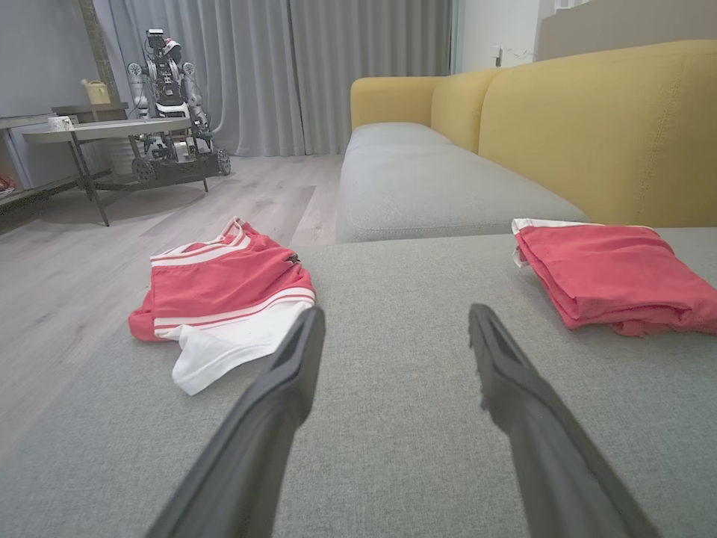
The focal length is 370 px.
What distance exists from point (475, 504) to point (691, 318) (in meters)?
0.232

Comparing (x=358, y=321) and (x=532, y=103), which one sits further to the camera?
(x=532, y=103)

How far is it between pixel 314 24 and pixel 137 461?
3.749 m

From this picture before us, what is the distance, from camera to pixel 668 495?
21.2cm

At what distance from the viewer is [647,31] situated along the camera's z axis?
93.8 cm

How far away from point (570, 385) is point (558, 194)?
80.1 centimetres

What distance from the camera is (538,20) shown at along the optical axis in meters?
1.575

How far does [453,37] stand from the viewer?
302.0cm

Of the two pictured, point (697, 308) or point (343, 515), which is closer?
point (343, 515)

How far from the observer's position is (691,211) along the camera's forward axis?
0.657 m

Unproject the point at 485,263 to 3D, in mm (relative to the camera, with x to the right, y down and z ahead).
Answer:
(163, -7, 459)

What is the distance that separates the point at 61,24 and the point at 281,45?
5.188 feet

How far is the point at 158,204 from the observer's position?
2.259 meters

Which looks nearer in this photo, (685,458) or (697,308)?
(685,458)

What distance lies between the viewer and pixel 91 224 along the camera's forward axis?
1.967 metres

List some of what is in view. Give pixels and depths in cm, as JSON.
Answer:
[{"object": "low table", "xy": [104, 130], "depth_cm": 179.5}]

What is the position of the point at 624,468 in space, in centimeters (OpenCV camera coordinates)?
(17.4, 13.2, 22.5)

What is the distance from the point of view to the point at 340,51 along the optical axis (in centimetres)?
331.4
